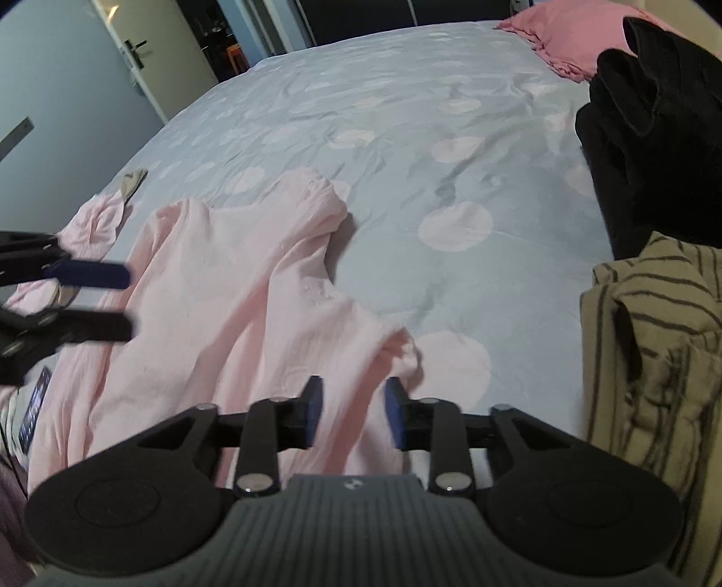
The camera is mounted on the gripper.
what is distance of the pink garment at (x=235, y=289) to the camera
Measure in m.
0.334 metres

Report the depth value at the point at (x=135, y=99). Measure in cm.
148.5 centimetres

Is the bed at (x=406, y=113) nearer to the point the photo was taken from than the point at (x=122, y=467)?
no

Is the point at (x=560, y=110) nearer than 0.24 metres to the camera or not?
no

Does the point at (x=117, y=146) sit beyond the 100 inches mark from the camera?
no

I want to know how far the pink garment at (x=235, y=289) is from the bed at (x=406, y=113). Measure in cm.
37.1 centimetres

